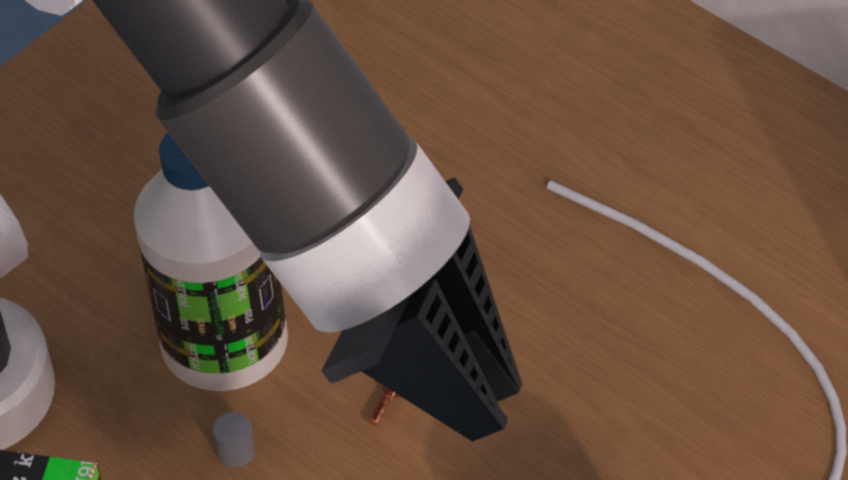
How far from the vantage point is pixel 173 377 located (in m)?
1.249

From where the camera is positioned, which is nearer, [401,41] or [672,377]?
[672,377]

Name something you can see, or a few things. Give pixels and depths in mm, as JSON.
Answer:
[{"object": "cylinder", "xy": [234, 439], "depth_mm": 1199}]

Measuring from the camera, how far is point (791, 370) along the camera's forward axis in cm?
123.6

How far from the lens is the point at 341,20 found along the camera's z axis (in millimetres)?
1400

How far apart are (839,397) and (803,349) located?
31 mm

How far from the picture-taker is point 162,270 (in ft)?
3.855

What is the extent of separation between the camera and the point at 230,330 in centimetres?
120.5

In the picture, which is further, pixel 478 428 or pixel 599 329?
pixel 599 329

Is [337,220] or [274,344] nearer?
[337,220]

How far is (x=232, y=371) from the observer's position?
1.230 metres

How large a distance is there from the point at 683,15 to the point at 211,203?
1.179ft

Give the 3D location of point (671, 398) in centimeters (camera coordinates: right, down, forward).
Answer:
(12.3, 7.9, 122.8)

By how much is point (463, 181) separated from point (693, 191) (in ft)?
0.402

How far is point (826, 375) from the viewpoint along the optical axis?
122.8 cm

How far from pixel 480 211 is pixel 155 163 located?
180 millimetres

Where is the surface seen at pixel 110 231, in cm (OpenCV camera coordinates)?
(-16.6, -0.5, 131.0)

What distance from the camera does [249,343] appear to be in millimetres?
1219
